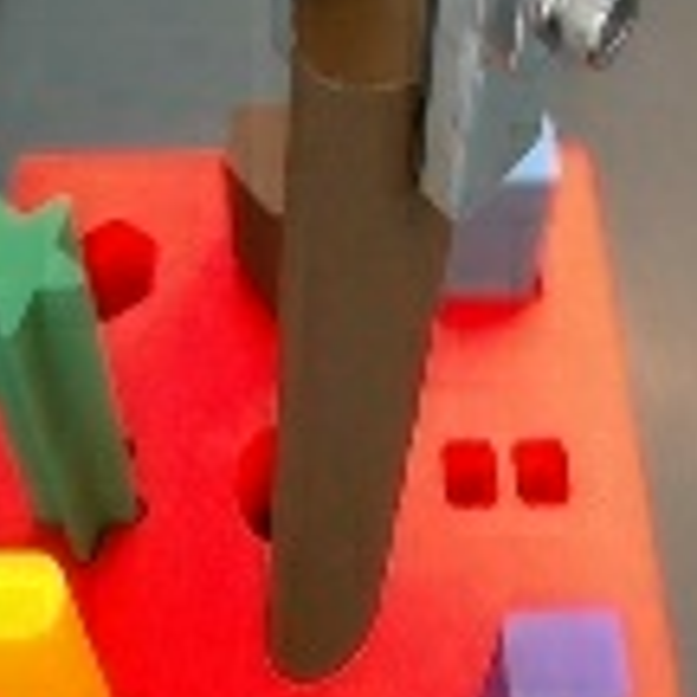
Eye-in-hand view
delta depth the point at x=661, y=396 vs the point at x=229, y=177?

roughly 81 millimeters

